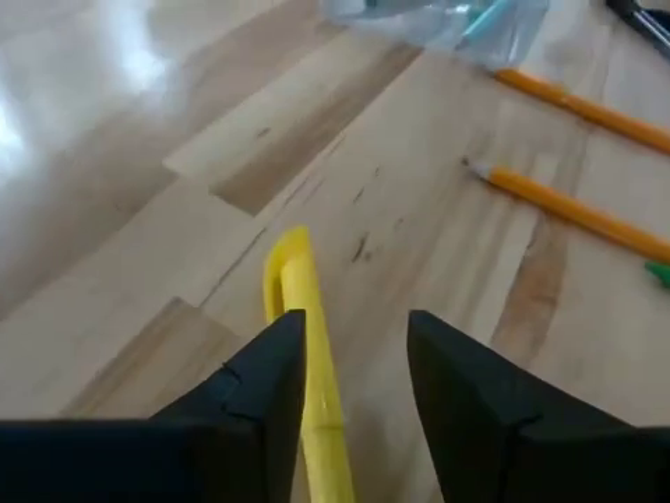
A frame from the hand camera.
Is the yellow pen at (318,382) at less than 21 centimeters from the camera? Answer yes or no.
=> yes
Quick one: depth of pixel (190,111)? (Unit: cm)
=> 18.8 centimeters
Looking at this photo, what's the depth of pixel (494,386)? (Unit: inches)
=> 2.7 inches
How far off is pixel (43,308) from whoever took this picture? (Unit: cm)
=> 12.5 centimeters
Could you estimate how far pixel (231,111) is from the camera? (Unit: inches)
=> 7.6 inches
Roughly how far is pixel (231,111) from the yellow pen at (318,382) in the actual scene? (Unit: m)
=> 0.126 meters
